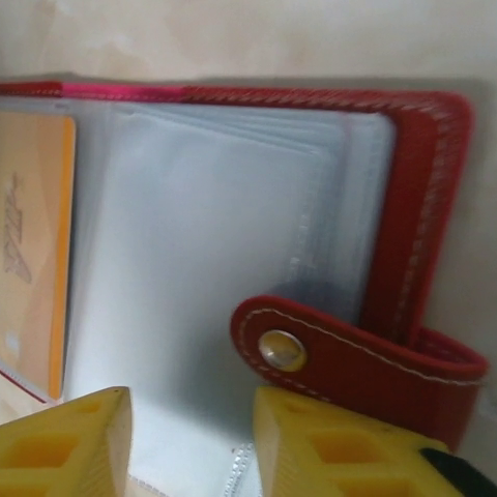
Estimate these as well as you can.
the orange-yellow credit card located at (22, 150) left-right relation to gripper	Left
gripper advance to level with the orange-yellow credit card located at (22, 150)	5.6 centimetres
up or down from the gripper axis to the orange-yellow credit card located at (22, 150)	Up
